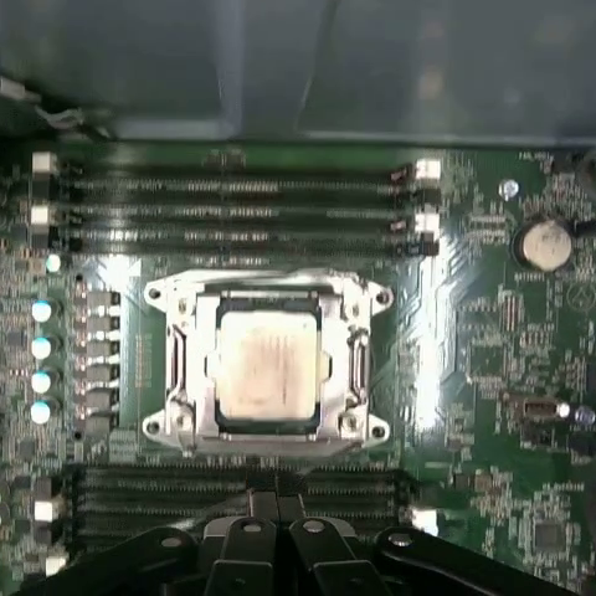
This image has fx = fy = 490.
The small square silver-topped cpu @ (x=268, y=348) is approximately 4 centimeters in width.
